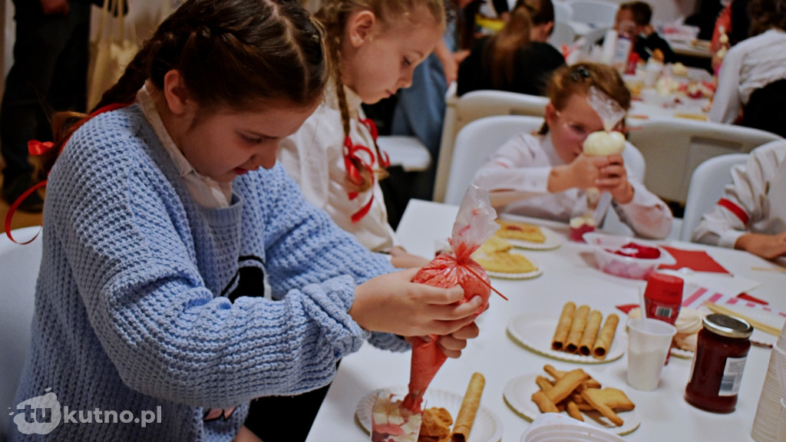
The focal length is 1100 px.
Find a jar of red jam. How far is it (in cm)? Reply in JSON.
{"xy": [718, 364], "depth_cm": 137.3}
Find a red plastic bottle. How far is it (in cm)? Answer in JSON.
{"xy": [663, 298], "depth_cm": 150.0}
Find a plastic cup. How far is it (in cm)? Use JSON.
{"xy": [648, 351], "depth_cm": 141.8}
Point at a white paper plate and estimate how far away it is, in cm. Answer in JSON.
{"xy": [530, 409], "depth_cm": 134.9}
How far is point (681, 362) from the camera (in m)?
1.52
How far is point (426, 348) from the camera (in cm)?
130.3
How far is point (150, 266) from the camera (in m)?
1.20
